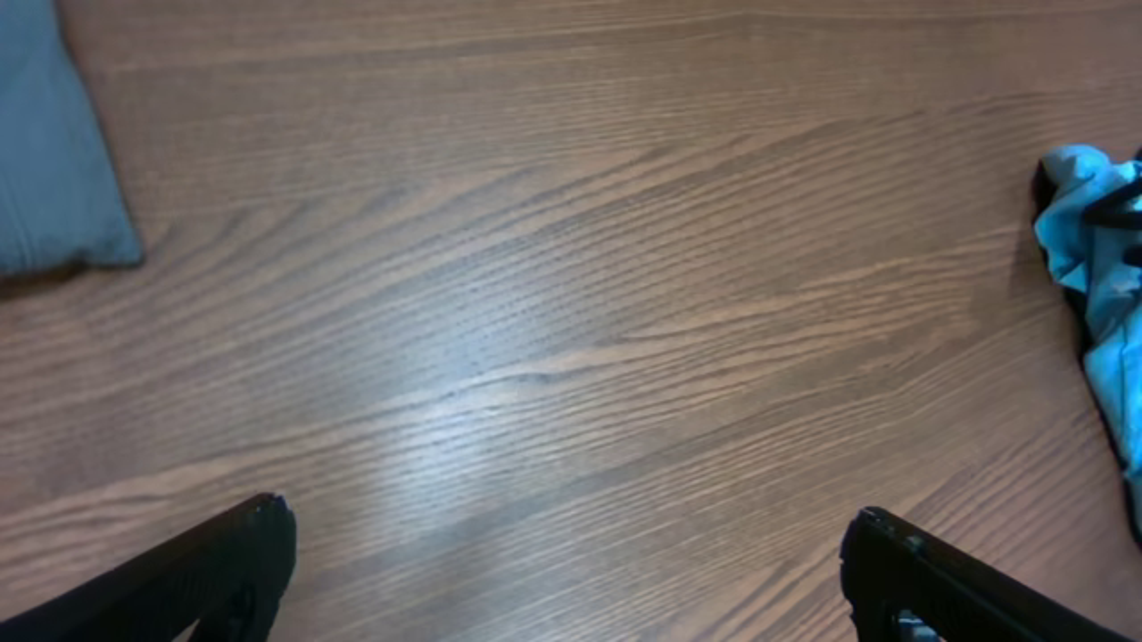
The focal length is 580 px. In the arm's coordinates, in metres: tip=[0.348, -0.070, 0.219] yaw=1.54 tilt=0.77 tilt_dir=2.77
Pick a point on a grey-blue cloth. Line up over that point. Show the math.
Grey-blue cloth: at (65, 225)
Spot straight below the gripper: (435, 491)
Error right in the image ≈ -0.170 m
Error up in the image ≈ 0.110 m
Image right, in the arm's axes = (cos(yaw), sin(yaw)) = (cos(1.54), sin(1.54)) = (0.031, 1.000)
Image up, in the arm's axes = (-sin(yaw), cos(yaw)) = (-1.000, 0.031)
Move = error right × image right + error up × image up = -0.170 × (0.031, 1.000) + 0.110 × (-1.000, 0.031) = (-0.115, -0.167) m
New position = tip + move = (0.348, -0.070) + (-0.115, -0.167) = (0.233, -0.237) m
Length of the move = √((-0.115)² + (-0.167)²) = 0.203 m
Lined up already (within 0.02 m)? 0.203 ≥ 0.02, so no
